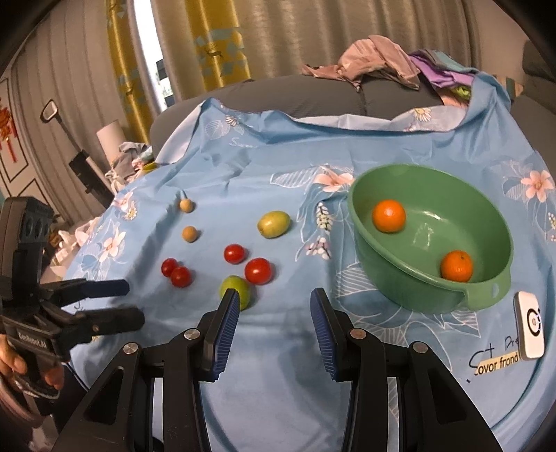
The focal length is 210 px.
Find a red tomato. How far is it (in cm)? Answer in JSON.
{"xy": [257, 269], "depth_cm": 23.6}
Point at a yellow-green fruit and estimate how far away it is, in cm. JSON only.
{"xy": [273, 223], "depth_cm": 28.5}
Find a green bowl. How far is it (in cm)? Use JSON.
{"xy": [450, 215], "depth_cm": 23.4}
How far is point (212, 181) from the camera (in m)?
0.405
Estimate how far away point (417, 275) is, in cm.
13.2
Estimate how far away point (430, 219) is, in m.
0.255
